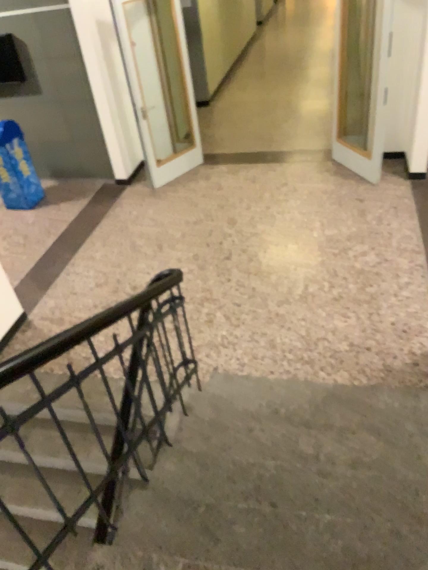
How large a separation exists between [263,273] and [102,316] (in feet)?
8.84

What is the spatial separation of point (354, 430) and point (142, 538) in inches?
49.7

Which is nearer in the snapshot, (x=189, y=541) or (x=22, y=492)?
(x=189, y=541)

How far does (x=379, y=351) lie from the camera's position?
3.51 meters

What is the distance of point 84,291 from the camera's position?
4523mm

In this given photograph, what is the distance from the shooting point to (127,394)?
2.18m

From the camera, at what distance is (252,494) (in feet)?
6.81

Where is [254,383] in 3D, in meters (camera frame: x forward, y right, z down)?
(3.22, 0.28, 0.70)

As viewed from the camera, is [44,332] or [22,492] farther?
[44,332]

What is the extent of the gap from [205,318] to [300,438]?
173 cm

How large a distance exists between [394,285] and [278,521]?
271 cm

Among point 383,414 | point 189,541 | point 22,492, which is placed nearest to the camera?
point 189,541

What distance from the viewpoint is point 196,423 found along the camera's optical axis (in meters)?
2.68

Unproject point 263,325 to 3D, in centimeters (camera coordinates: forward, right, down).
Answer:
(391, 41, 38)

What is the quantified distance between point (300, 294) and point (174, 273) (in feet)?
5.78

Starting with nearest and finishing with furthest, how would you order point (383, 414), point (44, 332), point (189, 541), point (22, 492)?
point (189, 541), point (383, 414), point (22, 492), point (44, 332)

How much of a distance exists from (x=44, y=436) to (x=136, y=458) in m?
1.29

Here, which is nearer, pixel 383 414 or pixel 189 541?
pixel 189 541

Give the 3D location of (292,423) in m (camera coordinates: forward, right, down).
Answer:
(2.64, 0.43, 0.79)

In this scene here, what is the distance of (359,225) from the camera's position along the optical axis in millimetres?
4887

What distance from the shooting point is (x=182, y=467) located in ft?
7.46

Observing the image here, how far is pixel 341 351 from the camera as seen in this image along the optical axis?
3555mm

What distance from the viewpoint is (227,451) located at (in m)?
2.40
